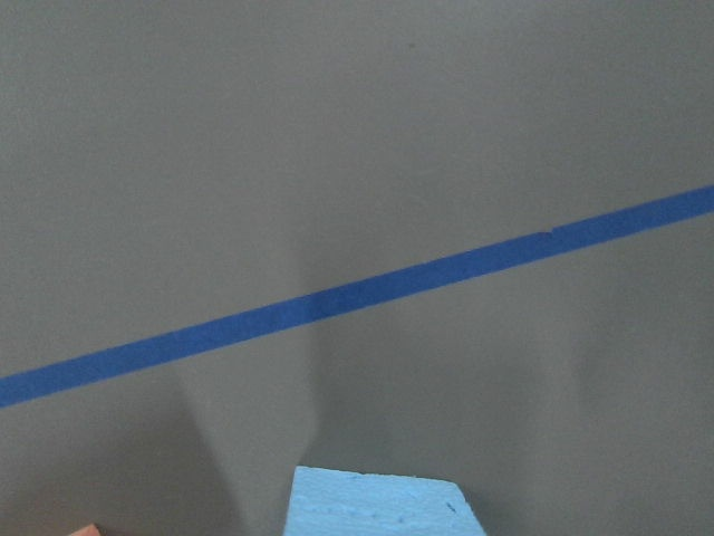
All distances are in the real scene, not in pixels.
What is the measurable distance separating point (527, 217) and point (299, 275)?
0.281 ft

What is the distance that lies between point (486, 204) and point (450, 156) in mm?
22

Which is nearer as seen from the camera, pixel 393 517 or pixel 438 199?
pixel 393 517

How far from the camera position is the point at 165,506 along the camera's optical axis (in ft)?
0.599

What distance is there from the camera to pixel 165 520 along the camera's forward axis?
18.3cm

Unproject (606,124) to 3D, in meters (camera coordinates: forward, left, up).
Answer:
(0.191, -0.092, 0.054)

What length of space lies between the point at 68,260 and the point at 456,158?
14.2cm

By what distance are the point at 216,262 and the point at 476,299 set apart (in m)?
0.094

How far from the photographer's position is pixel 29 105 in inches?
7.02

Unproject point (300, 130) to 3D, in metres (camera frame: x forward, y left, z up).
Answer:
(0.184, 0.020, 0.050)

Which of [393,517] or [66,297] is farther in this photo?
[66,297]

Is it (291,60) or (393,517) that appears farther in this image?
(291,60)

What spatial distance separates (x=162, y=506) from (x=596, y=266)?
0.587 feet

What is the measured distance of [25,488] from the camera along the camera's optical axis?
7.06 inches

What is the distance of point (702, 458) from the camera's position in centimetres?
19.5

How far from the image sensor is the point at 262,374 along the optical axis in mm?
184

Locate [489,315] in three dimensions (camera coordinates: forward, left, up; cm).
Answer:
(18.9, -4.8, -1.7)

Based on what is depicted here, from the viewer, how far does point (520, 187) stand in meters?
0.189

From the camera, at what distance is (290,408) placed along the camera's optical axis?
0.185m

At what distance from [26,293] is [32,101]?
6.6 centimetres

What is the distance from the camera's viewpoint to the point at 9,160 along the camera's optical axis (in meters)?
0.178
